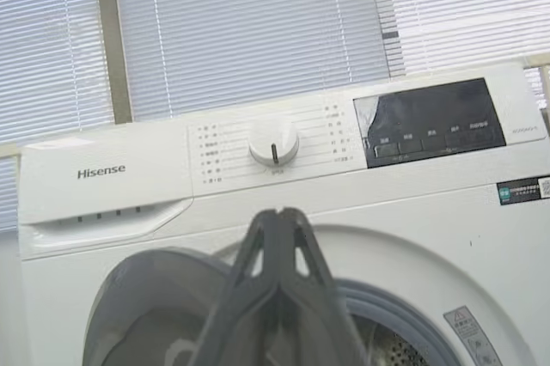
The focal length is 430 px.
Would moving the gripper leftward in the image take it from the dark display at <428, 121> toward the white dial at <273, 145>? Yes.
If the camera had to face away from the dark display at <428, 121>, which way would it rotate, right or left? Left.
